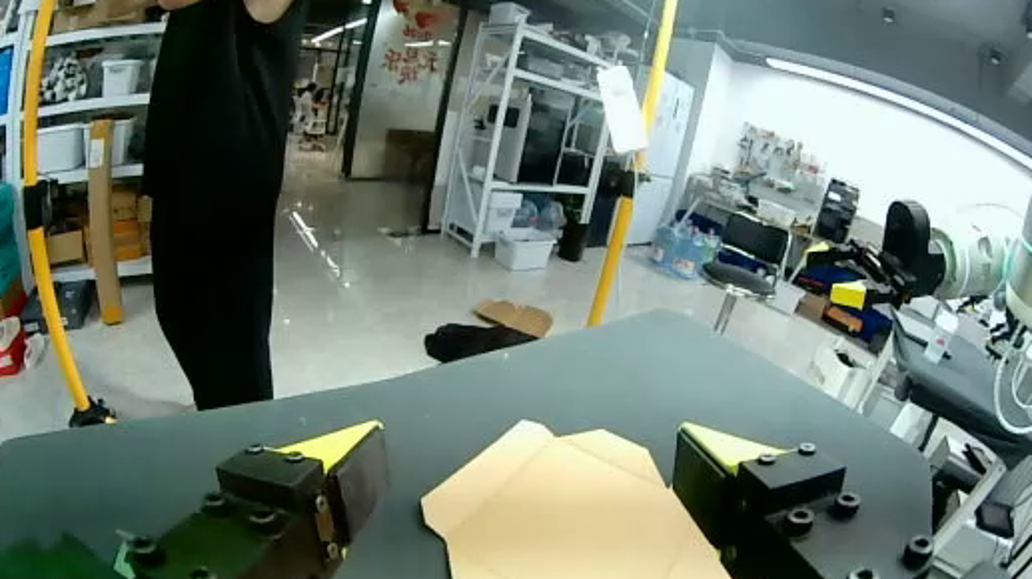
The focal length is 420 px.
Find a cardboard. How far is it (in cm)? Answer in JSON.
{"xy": [531, 320], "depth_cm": 238.7}
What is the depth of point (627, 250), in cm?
426.0
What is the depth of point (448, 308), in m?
2.356
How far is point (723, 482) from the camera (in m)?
0.076
